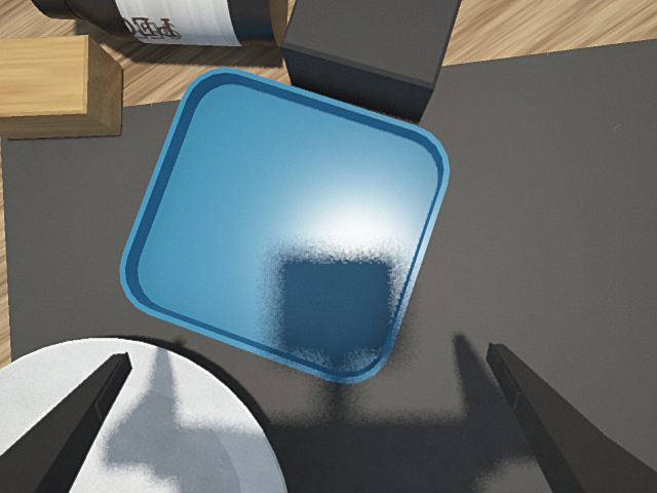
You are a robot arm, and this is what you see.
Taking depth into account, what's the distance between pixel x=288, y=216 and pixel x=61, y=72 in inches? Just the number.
4.0
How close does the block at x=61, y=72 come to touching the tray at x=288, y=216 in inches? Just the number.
1.0
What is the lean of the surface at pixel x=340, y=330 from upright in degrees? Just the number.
90
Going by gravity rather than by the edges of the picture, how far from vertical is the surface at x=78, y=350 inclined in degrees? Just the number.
56
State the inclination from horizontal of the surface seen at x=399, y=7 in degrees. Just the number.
0
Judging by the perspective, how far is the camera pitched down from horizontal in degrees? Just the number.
85
